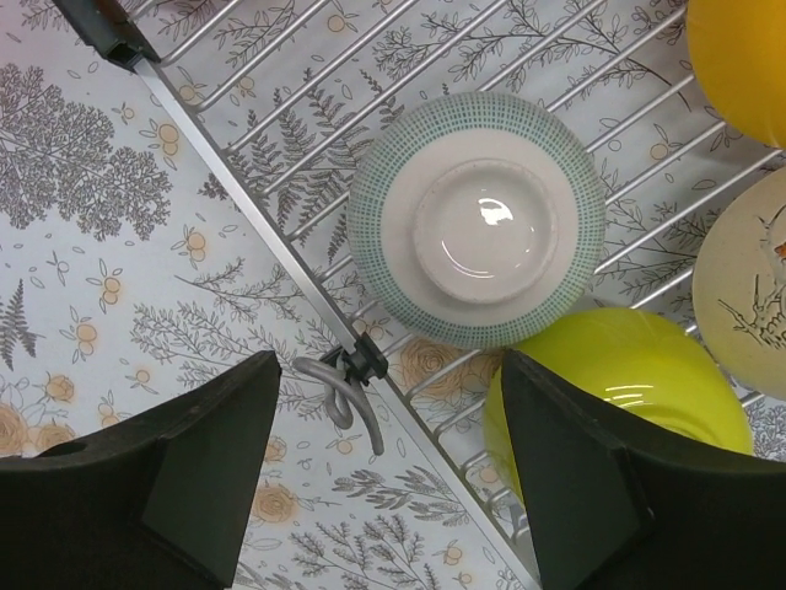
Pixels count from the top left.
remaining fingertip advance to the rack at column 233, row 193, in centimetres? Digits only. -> 8.0
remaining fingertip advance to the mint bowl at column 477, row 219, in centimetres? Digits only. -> 4.2
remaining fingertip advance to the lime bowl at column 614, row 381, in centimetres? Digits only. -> 1.2
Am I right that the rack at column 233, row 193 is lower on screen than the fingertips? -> no
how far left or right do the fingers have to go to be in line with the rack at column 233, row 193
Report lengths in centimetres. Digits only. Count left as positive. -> +6.5
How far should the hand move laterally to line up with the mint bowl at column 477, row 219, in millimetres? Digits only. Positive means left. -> -29
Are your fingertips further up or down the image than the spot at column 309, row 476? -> up
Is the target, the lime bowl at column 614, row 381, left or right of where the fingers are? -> right
